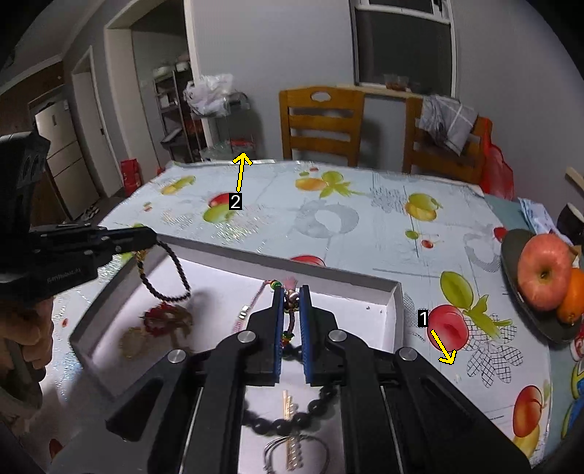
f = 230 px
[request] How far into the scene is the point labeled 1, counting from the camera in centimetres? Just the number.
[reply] 14.2
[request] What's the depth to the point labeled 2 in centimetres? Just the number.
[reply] 113.1
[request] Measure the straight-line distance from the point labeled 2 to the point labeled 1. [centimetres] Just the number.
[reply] 120.7
